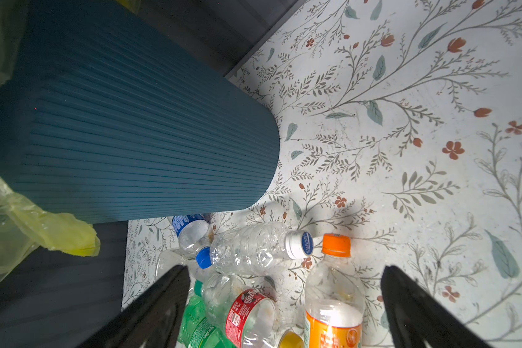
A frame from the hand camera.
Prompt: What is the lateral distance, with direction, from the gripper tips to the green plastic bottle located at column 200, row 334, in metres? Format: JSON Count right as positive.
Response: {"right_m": -0.122}

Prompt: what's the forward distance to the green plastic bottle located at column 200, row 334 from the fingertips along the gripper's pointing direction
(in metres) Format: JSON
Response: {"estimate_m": 0.104}

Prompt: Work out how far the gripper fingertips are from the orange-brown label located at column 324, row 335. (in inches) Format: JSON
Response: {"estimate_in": 5.9}

